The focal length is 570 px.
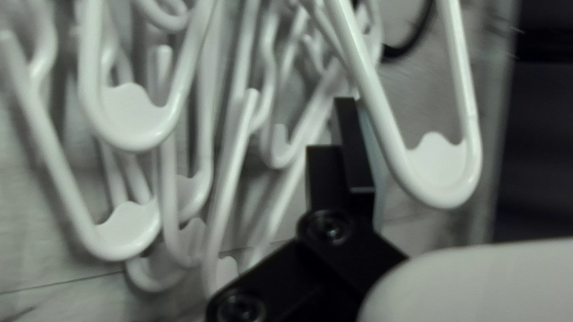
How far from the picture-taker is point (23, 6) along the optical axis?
14.4 centimetres

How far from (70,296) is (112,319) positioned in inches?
1.01

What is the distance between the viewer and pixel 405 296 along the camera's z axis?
73 millimetres

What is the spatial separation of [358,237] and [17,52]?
0.325ft

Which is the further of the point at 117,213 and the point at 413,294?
the point at 117,213

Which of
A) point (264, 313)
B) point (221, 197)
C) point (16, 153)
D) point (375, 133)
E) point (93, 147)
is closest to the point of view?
point (264, 313)

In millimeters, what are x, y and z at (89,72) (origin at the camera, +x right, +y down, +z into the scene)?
(-49, -22, 140)

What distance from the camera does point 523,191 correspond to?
74.7 centimetres

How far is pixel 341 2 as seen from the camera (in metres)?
0.132

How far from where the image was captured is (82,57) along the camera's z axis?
13.9cm

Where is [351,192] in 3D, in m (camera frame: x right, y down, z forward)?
(0.012, 0.006, 0.109)

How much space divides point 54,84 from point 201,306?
142mm

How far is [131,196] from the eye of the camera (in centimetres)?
19.5

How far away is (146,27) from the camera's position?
184 millimetres

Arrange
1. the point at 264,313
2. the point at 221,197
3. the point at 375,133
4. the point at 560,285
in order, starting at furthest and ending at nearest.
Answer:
the point at 221,197, the point at 375,133, the point at 264,313, the point at 560,285

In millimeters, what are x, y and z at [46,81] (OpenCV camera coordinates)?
(-67, -22, 156)

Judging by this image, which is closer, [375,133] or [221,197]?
[375,133]

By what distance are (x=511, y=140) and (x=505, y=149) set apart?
0.045 feet

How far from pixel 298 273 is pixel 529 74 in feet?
2.344

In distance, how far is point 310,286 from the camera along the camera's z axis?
0.099 metres

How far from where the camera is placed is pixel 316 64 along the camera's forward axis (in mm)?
270

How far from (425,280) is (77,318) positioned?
0.502ft
